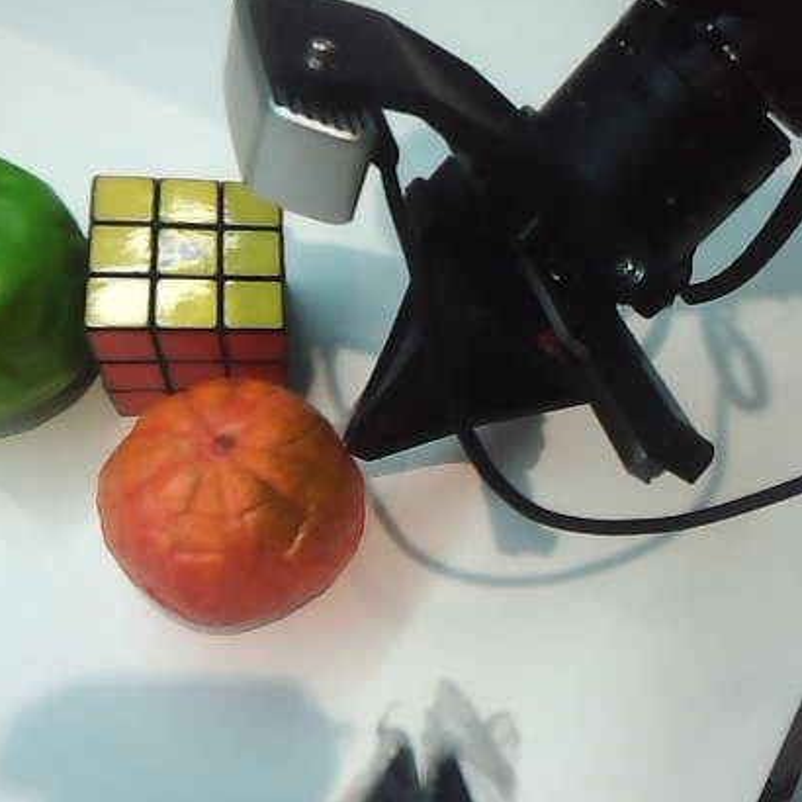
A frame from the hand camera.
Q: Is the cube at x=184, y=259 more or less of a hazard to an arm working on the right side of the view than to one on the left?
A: less
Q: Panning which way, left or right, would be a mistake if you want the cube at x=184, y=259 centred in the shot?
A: right
